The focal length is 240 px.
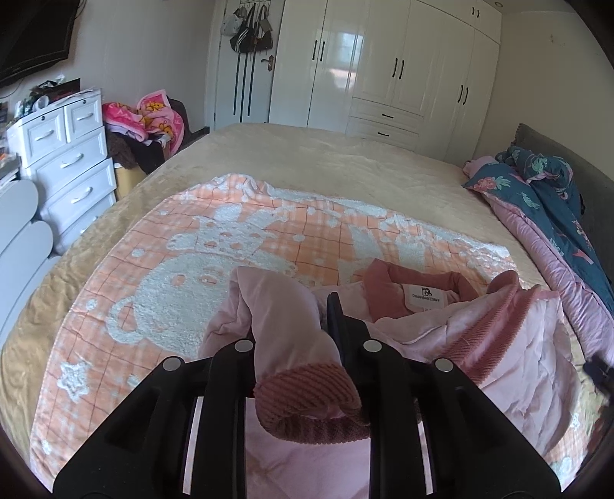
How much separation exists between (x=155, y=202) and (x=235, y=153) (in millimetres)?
427

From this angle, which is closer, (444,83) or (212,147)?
(212,147)

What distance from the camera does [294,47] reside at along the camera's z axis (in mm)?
1708

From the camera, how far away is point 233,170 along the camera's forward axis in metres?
0.697

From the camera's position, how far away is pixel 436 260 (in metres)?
0.483

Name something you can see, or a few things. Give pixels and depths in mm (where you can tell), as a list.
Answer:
- blue quilt [537, 184]
- orange blanket [161, 276]: 328 mm
- quilted pink jacket [499, 346]
- bed [345, 161]: 928 mm

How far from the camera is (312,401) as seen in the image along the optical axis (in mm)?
60

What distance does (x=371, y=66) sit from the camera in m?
1.783

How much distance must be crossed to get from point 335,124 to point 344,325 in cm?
247.9

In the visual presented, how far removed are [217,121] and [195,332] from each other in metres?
3.211

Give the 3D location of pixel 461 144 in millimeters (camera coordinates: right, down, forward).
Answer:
(1811, -1167, 2144)

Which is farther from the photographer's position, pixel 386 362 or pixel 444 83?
pixel 444 83

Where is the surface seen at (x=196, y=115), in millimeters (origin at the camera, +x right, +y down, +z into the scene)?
(-1401, -1646, 2453)

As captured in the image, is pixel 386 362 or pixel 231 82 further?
pixel 231 82

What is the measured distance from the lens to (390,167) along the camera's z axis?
99.2 centimetres

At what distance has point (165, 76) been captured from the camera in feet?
5.072

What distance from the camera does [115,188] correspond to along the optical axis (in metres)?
1.040

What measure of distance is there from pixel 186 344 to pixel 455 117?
2929 mm
